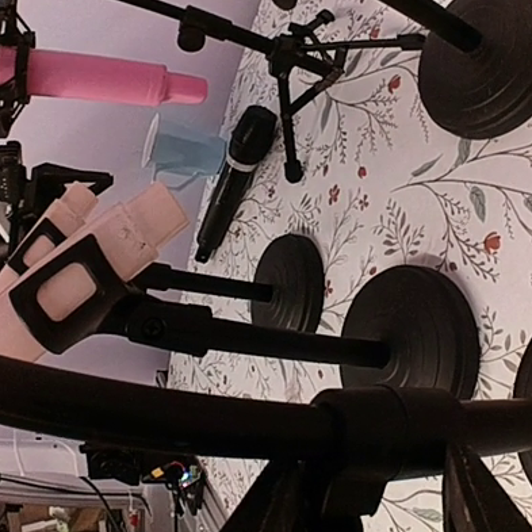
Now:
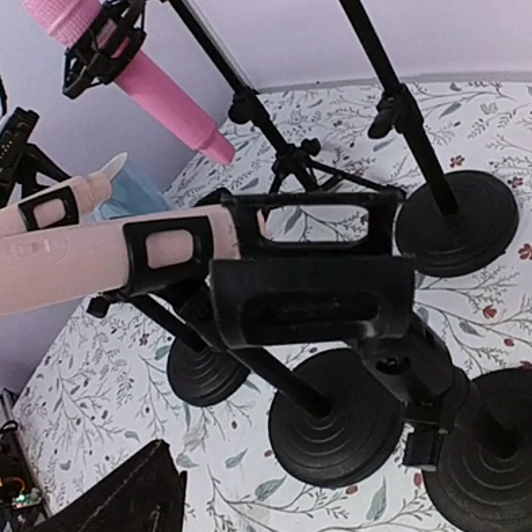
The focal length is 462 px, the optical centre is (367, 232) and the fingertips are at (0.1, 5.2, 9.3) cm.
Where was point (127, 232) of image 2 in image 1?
[15, 297]
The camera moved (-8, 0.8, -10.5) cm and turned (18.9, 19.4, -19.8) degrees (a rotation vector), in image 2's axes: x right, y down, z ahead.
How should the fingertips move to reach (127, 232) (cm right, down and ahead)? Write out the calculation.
Match in image 1: (15, 297)
Lens distortion: too large to triangulate
Depth ≈ 19.0 cm
Right of the camera ≈ -10.8 cm
Down from the camera ≈ 0.0 cm
From the fingertips = (right, down, depth) - fingertips = (-10.8, 0.0, 19.0) - (0.1, 5.2, 9.3) = (-10.9, -5.2, 9.7) cm
Between the fingers? no
